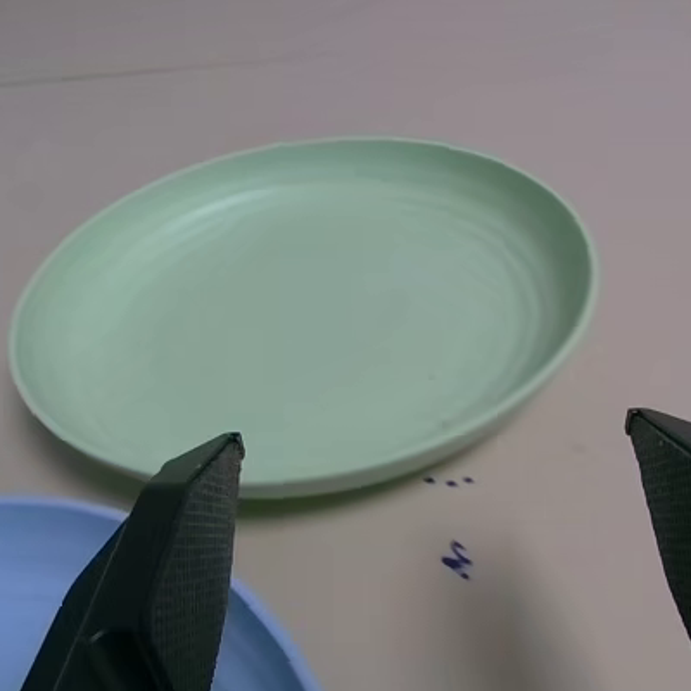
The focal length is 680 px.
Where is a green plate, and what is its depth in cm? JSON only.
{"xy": [346, 301], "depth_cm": 24.5}
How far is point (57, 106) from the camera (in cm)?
43.8
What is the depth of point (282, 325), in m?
0.239
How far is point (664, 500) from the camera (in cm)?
10.8
